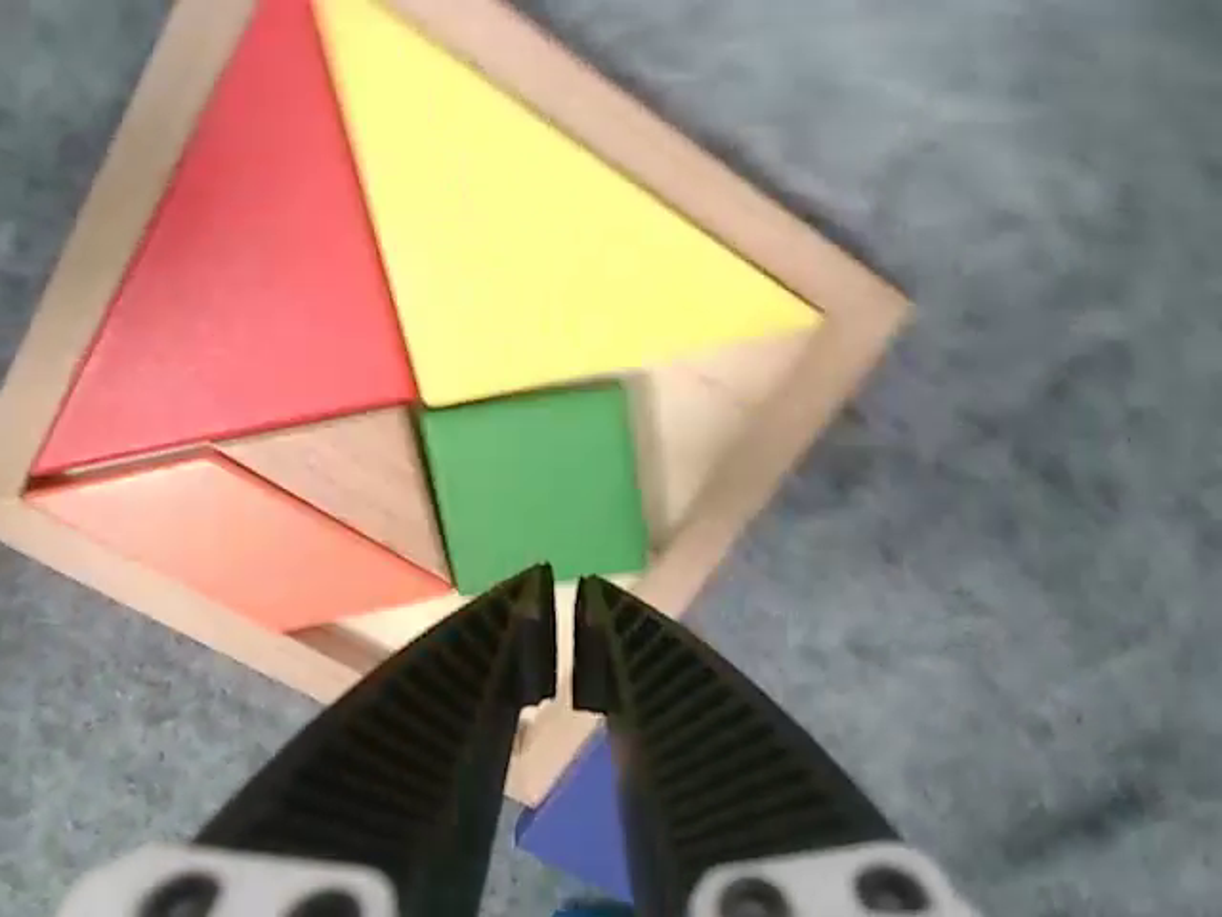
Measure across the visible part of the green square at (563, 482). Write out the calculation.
Real size: about 3.7 cm
Edge pixels: (434, 500), (636, 473)
Size in the image = sqrt((636 - 434)^2 + (500 - 473)^2) = 204 px
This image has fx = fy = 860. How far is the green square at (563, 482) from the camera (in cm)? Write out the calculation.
Depth = focal length * real size / size in the image = 860 * 3.7 / 204 = 15.6 cm
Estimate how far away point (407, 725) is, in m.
0.095
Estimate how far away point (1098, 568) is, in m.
0.174
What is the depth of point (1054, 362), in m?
0.161
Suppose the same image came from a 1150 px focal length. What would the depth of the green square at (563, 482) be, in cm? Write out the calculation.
Depth = focal length * real size / size in the image = 1150 * 3.7 / 204 = 20.9 cm
